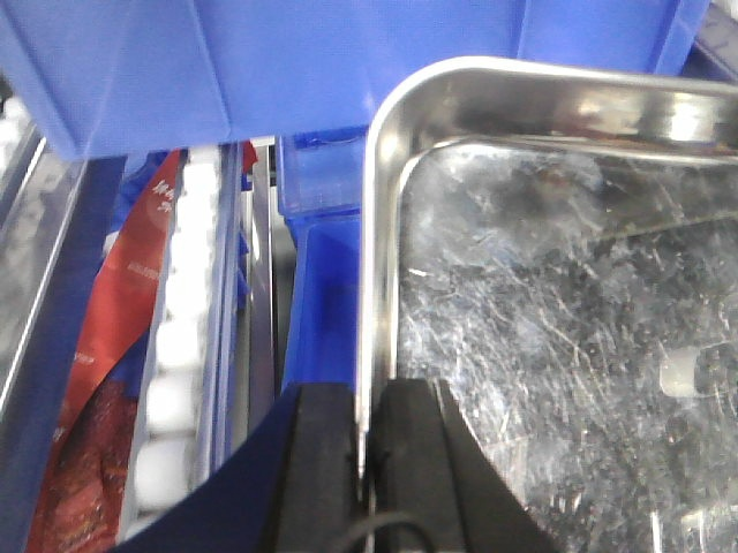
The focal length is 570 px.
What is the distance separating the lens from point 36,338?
29.2 cm

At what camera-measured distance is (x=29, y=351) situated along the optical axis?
28.5 cm

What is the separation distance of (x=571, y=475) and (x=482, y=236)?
0.073 meters

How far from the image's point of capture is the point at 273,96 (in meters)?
0.368

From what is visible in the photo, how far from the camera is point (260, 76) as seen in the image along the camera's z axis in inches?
13.98

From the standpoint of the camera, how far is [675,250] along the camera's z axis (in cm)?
19.4

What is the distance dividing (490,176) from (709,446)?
108 mm

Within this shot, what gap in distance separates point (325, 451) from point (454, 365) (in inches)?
3.21

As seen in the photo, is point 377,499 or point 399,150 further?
point 399,150

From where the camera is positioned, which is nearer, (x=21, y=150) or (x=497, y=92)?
(x=497, y=92)

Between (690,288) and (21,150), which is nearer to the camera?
(690,288)

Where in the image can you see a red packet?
(115,346)

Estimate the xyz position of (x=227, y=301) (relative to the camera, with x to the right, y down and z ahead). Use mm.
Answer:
(-77, 30, 340)

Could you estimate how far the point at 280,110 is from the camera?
37.7 centimetres

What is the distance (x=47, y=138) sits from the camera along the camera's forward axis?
36.3 centimetres

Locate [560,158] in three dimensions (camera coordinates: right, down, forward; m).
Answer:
(0.071, -0.032, 0.197)

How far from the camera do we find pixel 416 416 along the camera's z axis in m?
0.101

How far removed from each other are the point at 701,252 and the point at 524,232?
7.1 centimetres
